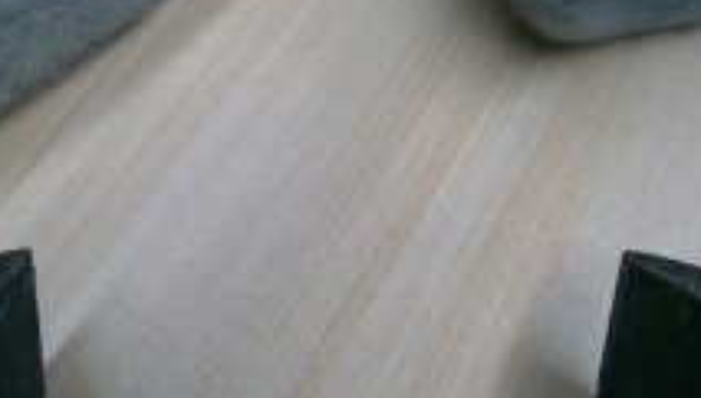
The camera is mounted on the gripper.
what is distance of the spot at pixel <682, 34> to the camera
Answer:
Roughly 0.151 m.
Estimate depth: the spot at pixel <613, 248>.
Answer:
It's roughly 0.123 m from the lens.
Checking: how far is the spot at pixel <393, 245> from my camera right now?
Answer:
Roughly 0.118 m from the viewpoint.
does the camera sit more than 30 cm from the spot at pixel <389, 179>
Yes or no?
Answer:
No.
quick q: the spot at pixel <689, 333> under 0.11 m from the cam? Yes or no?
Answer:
Yes.
